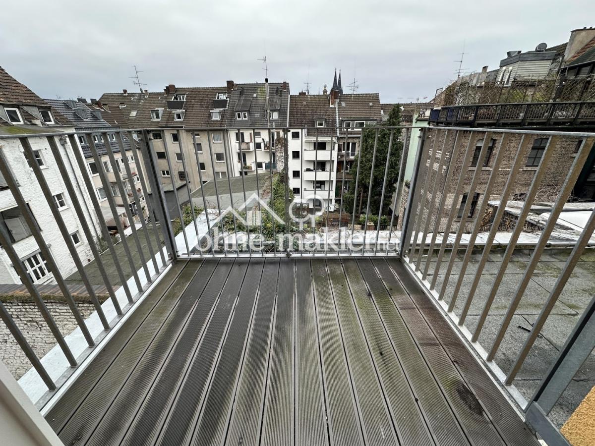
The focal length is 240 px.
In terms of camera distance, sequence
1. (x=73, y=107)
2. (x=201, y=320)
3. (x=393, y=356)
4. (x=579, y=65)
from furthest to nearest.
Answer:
(x=73, y=107) → (x=579, y=65) → (x=201, y=320) → (x=393, y=356)

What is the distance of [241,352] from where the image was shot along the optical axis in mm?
1421

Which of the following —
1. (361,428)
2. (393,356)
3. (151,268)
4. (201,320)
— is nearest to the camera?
(361,428)

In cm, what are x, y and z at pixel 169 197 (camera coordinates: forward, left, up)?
(578, 312, 61)

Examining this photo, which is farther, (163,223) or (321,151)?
(321,151)

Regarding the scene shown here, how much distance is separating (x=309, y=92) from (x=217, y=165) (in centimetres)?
943

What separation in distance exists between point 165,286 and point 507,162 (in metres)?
11.1

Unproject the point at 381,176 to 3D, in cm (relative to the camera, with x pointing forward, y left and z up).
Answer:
(1216, -433, 239)

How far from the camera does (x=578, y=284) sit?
206cm

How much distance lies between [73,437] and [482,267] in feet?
6.90

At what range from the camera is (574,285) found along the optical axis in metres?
2.05

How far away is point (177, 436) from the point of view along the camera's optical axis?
3.43 feet

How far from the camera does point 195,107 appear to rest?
18.1 m

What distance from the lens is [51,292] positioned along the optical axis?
314 cm

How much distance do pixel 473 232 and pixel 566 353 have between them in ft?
2.18

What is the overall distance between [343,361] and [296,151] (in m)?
15.1

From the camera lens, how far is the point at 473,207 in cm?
970

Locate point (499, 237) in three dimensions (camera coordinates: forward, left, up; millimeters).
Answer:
(2740, -2343, -170)

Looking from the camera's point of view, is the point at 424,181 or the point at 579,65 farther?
the point at 579,65

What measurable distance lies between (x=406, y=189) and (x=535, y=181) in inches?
526

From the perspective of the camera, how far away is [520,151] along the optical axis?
1.06 m

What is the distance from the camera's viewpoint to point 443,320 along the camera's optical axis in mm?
1630
